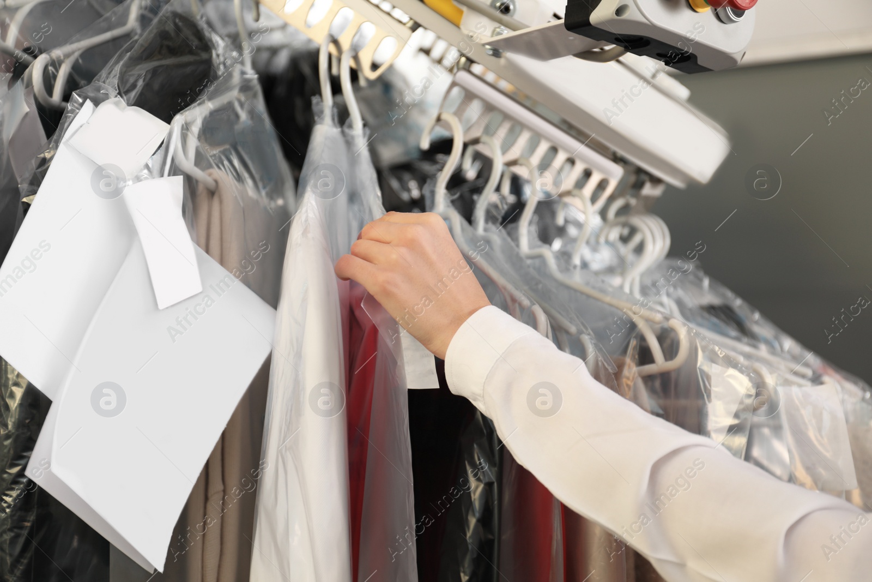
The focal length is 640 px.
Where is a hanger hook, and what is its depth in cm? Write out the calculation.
Pixel: (451, 158)
Edges: (440, 211), (447, 112)
Size in pixels = √((447 − 440)² + (211 − 112)²) = 99 px
True size ≈ 10.0 cm
Distance from the camera = focal length × true size ÷ size in pixels = 640 × 10.0 ÷ 99 = 64.6 cm
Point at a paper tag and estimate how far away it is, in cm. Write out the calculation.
Pixel: (164, 237)
Edges: (150, 180), (180, 300)
Size in pixels = √((180 − 150)² + (300 − 180)²) = 124 px
True size ≈ 9.1 cm
Distance from the camera = focal length × true size ÷ size in pixels = 640 × 9.1 ÷ 124 = 47.0 cm
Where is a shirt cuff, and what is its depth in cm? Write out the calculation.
Pixel: (479, 351)
Edges: (455, 394), (503, 311)
Size in pixels = √((503 − 455)² + (394 − 311)²) = 96 px
True size ≈ 7.0 cm
Distance from the camera = focal length × true size ÷ size in pixels = 640 × 7.0 ÷ 96 = 46.7 cm
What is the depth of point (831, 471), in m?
0.60
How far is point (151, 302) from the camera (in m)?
0.47
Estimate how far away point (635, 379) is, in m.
0.57
